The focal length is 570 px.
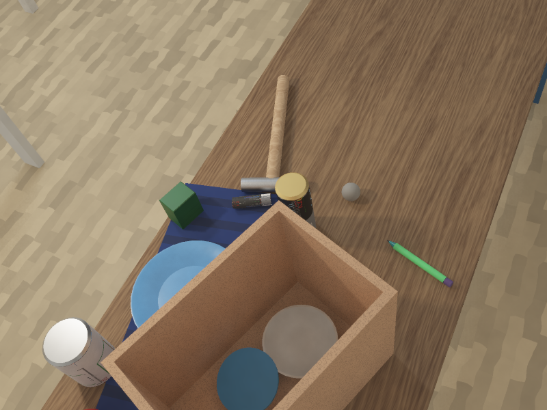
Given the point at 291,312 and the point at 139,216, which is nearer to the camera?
the point at 291,312

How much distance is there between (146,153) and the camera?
2.171 metres

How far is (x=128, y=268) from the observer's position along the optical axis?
1900mm

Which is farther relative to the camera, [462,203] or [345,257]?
[462,203]

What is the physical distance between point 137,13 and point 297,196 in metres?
2.109

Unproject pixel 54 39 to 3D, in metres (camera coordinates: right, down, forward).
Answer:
(-1.018, -0.767, 2.647)

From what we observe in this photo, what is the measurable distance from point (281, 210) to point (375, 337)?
0.202 metres

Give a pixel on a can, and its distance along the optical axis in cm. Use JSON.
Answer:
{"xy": [77, 351], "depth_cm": 80.7}

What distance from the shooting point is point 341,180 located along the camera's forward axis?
103.6 cm

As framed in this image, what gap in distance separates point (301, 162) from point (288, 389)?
16.69 inches

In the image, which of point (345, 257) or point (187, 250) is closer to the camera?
point (345, 257)

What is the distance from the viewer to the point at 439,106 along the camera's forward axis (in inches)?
43.15

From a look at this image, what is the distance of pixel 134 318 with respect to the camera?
3.033ft

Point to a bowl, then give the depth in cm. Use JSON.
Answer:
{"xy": [298, 339], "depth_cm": 87.5}

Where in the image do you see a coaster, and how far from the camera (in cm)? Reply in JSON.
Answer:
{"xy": [247, 380], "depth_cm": 83.3}

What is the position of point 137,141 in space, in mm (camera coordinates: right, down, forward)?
(-530, -246, 2212)

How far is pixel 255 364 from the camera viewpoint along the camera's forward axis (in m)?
0.838

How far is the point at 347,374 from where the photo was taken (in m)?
0.716

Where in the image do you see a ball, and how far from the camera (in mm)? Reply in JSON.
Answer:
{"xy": [351, 191], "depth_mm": 983}

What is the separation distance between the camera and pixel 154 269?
975mm

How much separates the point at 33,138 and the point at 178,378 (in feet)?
5.861
